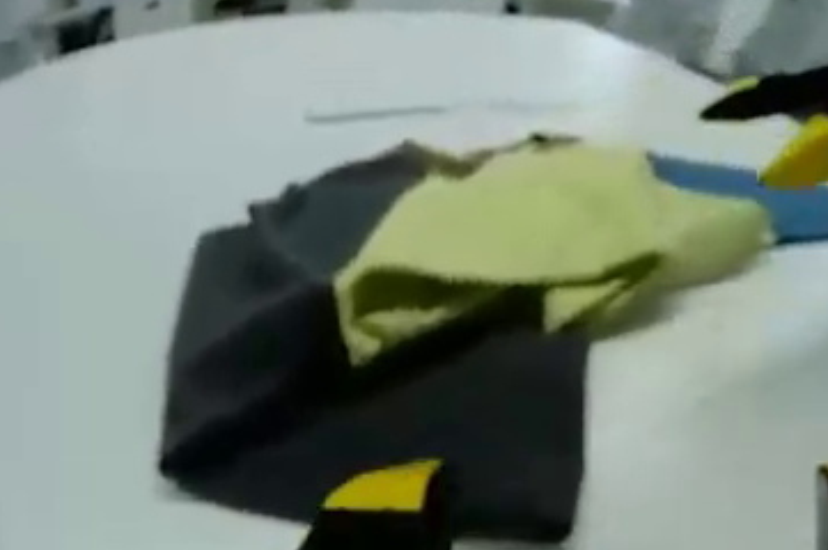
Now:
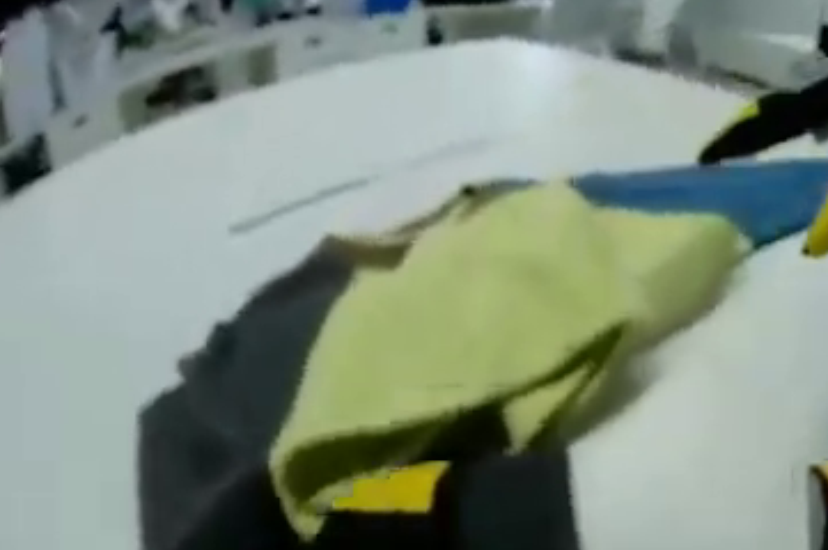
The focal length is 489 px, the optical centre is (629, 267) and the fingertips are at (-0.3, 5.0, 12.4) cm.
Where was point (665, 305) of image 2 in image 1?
[698, 257]
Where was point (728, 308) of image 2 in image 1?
[750, 280]
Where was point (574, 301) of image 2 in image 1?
[625, 228]
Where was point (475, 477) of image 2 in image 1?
[509, 344]
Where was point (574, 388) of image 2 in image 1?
[610, 293]
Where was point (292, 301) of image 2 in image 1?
[363, 184]
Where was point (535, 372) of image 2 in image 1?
[581, 272]
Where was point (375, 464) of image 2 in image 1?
[429, 307]
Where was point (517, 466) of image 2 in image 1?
[547, 343]
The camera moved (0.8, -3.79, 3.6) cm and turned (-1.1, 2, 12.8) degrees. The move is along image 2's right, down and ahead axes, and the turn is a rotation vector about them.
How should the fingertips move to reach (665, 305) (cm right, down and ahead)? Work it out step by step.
In image 1: (698, 257)
Lens distortion: small
Corrected for the turn = (698, 257) rotated by (1.1, -2, -12.8) degrees = (676, 235)
Shift in y = 235 − 305 = -70 px
Pixels from centre = 235 − 267 = -32 px
Depth = (focal length × move down − pixels from centre × move ahead) ÷ shift = (489 × (-3.79) − (-32) × 3.6) ÷ (-70) = (-1853.31 − (-115.2)) ÷ (-70) = -1738.11 ÷ (-70) = 24.8 cm
Right of the camera = (x − centre x) × depth ÷ focal length = (665 − 629) × 24.8 ÷ 489 = 1.8 cm
Down from the camera = (y − centre y) × depth ÷ focal length = (305 − 267) × 24.8 ÷ 489 = 1.9 cm
From the fingertips = (right, down, depth) − fingertips = (1.8, 1.9, 24.8) − (-0.3, 5.0, 12.4) = (2.1, -3.1, 12.4) cm
If I closed now, would that point be between the fingertips? no
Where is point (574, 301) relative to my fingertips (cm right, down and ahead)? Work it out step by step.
In image 1: (625, 228)
Lens distortion: small
Corrected for the turn = (625, 228) rotated by (1.1, -2, -12.8) degrees = (598, 222)
Shift in y = 222 − 301 = -79 px
Pixels from centre = 222 − 267 = -45 px
Depth = (focal length × move down − pixels from centre × move ahead) ÷ shift = (489 × (-3.79) − (-45) × 3.6) ÷ (-79) = (-1853.31 − (-162)) ÷ (-79) = -1691.31 ÷ (-79) = 21.4 cm
Right of the camera = (x − centre x) × depth ÷ focal length = (574 − 629) × 21.4 ÷ 489 = -2.4 cm
Down from the camera = (y − centre y) × depth ÷ focal length = (301 − 267) × 21.4 ÷ 489 = 1.5 cm
From the fingertips = (right, down, depth) − fingertips = (-2.4, 1.5, 21.4) − (-0.3, 5.0, 12.4) = (-2.1, -3.5, 9.0) cm
If I closed now, would that point be between the fingertips? no
